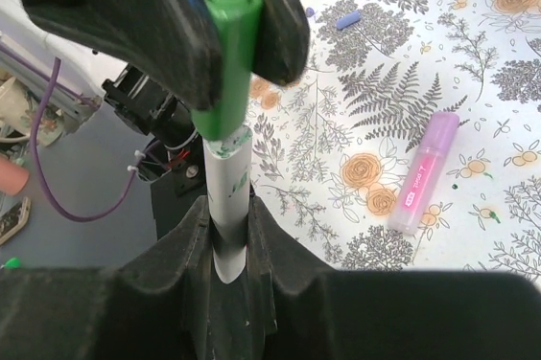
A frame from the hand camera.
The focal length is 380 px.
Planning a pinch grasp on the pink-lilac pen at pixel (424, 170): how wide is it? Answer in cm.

Something like 2.3 cm.

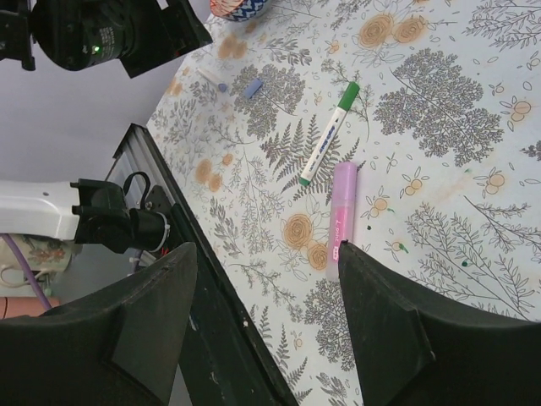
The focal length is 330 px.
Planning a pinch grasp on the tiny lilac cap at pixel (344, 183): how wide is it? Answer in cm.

Something like 2.2 cm.

